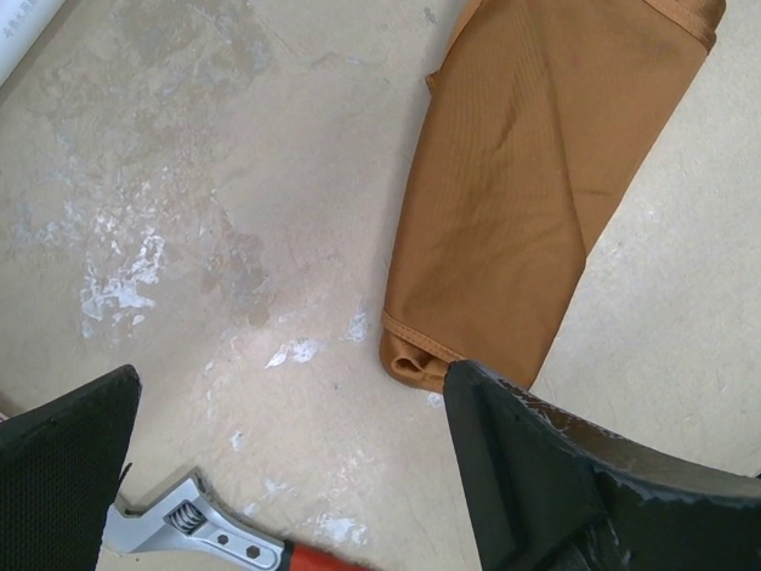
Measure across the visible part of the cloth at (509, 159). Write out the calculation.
Physical size: about 12.7 cm
Edge pixels: (427, 115), (611, 213)
Size in the image = sqrt((611 - 427)^2 + (213 - 115)^2) = 208 px
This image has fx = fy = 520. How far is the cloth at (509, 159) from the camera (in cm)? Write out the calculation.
Distance from the camera = focal length * physical size / size in the image = 520 * 12.7 / 208 = 31.8 cm
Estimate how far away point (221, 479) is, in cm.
33.6
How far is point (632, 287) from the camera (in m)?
0.330
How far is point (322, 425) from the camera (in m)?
0.334
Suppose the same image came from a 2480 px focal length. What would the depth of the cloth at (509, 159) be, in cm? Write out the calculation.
Distance from the camera = focal length * physical size / size in the image = 2480 * 12.7 / 208 = 151.4 cm
